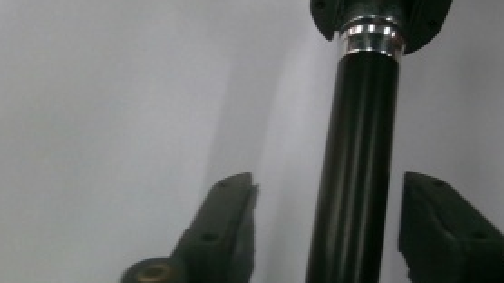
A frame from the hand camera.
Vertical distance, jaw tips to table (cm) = 4.0
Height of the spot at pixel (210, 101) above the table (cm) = 0.0
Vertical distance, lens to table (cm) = 14.9
